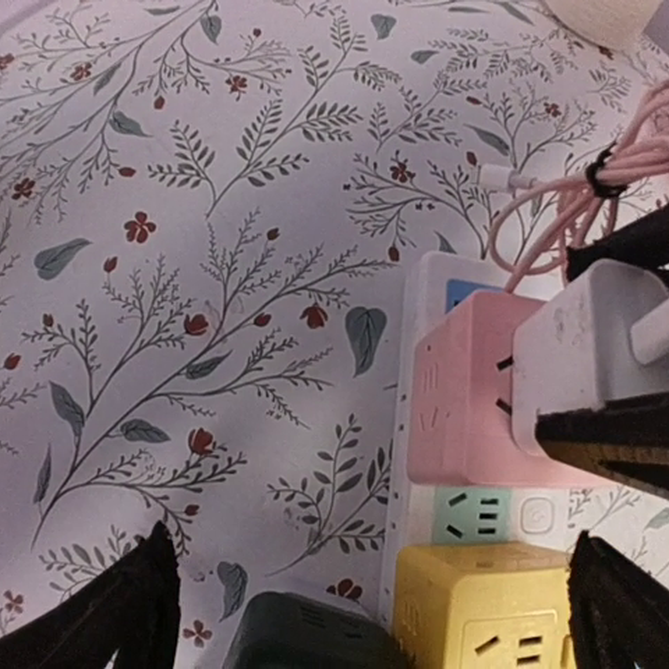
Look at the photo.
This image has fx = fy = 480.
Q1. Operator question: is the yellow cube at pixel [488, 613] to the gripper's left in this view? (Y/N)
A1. N.

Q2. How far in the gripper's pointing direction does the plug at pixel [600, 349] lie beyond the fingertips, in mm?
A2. 21 mm.

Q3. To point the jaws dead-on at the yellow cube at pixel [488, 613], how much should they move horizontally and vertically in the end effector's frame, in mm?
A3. Right: 32 mm, down: 35 mm.

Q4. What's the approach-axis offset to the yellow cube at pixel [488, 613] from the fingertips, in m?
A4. 0.007 m.

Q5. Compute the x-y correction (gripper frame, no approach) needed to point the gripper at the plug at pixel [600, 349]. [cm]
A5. Right: 4.8 cm, up: 4.3 cm.

